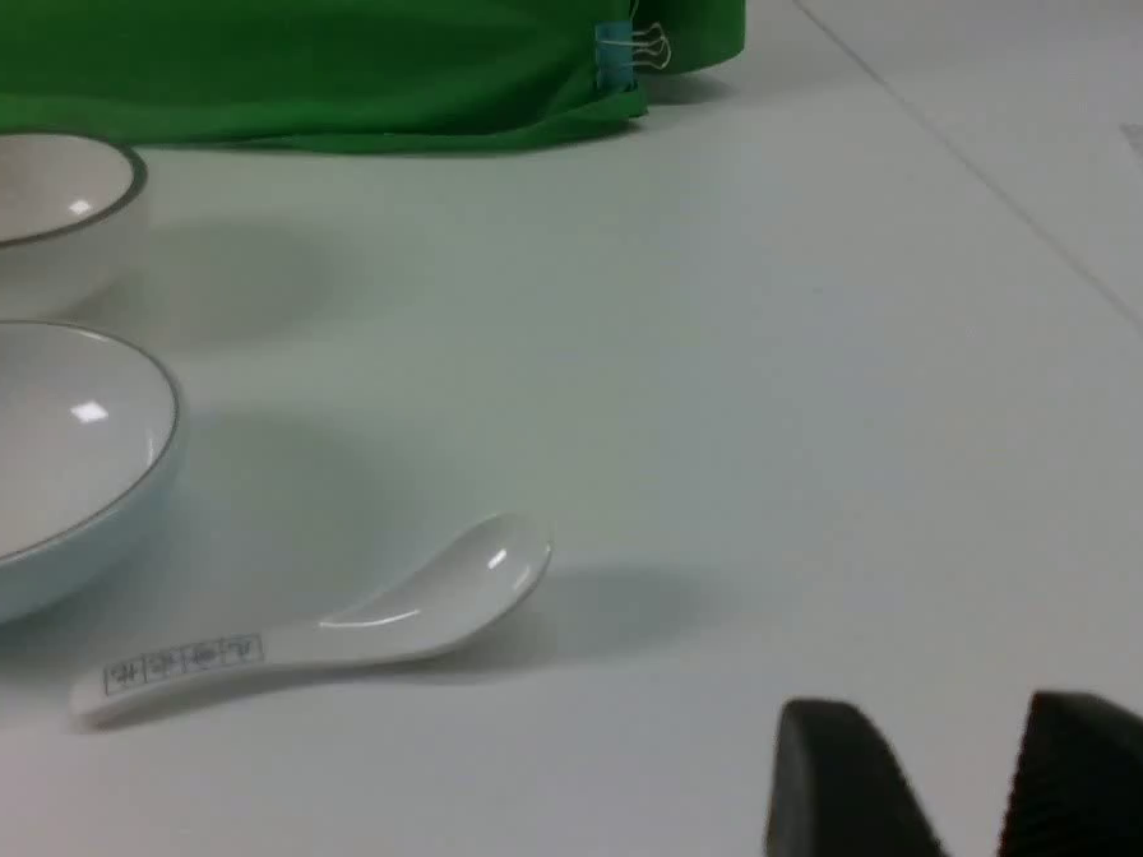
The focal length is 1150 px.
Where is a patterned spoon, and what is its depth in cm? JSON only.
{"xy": [317, 638], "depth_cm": 31.8}
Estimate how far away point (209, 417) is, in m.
0.41
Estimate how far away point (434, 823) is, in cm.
27.8
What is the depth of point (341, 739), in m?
0.30
